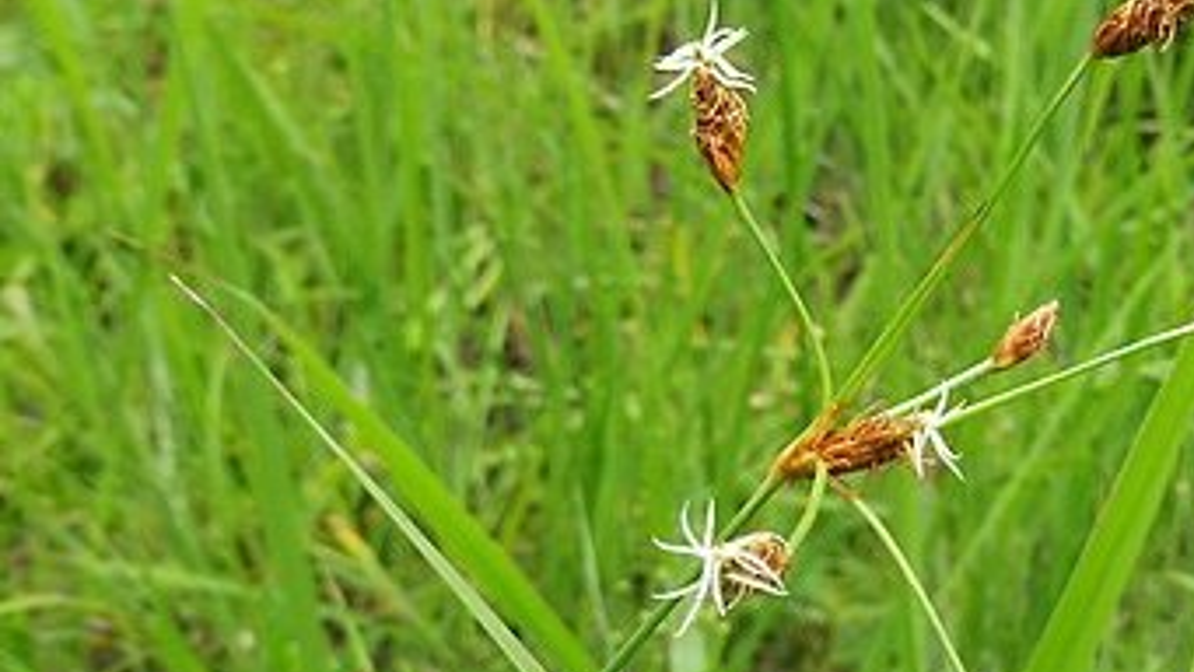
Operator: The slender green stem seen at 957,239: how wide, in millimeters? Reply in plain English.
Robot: Probably around 1 millimetre.
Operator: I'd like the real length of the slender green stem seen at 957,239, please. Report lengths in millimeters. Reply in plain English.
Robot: I'd guess 32 millimetres.
